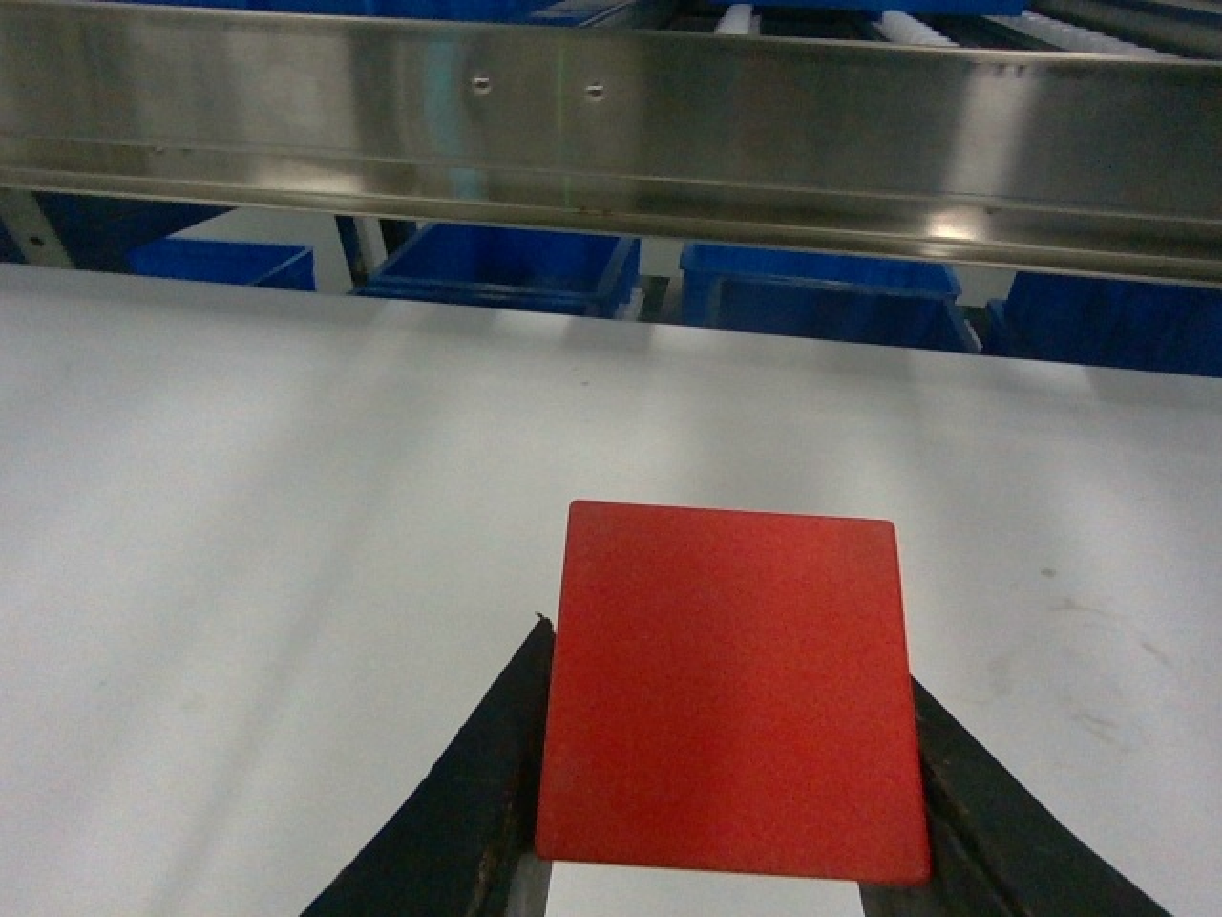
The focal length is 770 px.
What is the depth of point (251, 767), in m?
0.292
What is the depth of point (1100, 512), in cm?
38.9
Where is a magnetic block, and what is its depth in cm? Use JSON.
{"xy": [726, 690], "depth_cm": 7.4}
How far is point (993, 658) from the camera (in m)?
0.327
